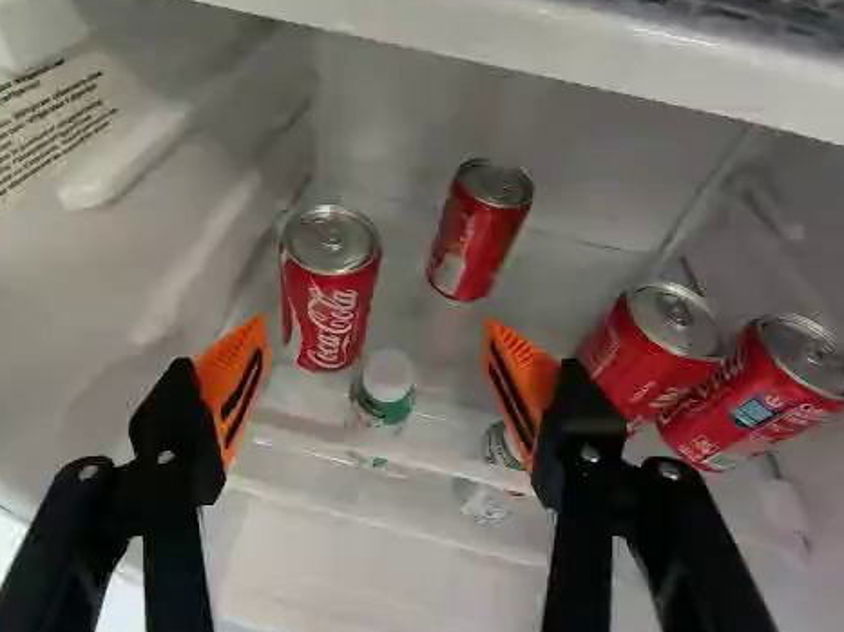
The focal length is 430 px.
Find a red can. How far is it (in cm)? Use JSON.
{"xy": [328, 247], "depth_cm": 23.8}
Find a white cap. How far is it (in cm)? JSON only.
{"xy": [388, 373], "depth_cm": 33.8}
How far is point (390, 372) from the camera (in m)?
0.339
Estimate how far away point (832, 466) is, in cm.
24.6
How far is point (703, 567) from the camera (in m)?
0.091
